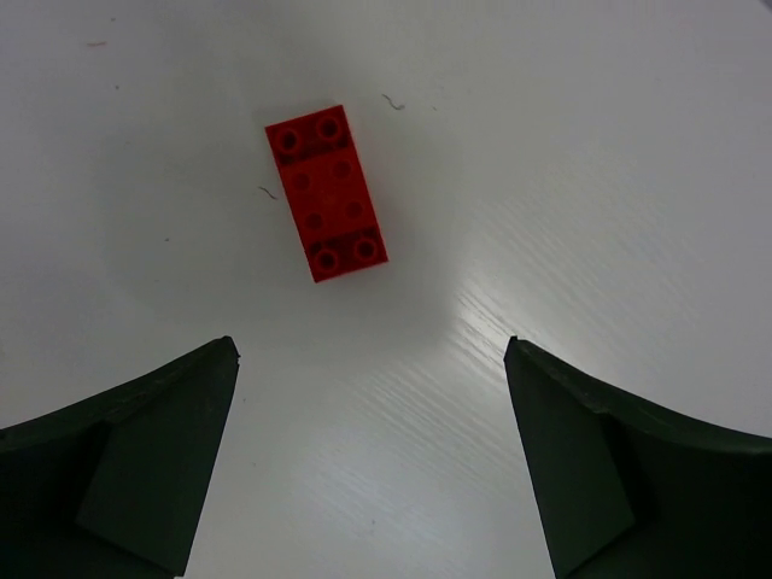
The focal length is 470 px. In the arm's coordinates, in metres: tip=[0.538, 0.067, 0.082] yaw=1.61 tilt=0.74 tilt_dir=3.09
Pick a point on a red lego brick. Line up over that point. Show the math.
Red lego brick: at (311, 145)
Where the gripper would land: (362, 311)
Offset right in the picture ~ -0.019 m
Offset up in the picture ~ 0.070 m
Picture right, in the arm's axes = (cos(yaw), sin(yaw)) = (cos(1.61), sin(1.61)) = (-0.039, 0.999)
Picture up, in the arm's axes = (-sin(yaw), cos(yaw)) = (-0.999, -0.039)
Move = offset right * picture right + offset up * picture up = -0.019 * (-0.039, 0.999) + 0.070 * (-0.999, -0.039) = (-0.069, -0.022) m
Goal = tip + move = (0.538, 0.067) + (-0.069, -0.022) = (0.469, 0.045) m
Length of the move = sqrt((-0.069)**2 + (-0.022)**2) = 0.072 m
Lined up to begin with (within 0.02 m)? 0.072 >= 0.02, so no
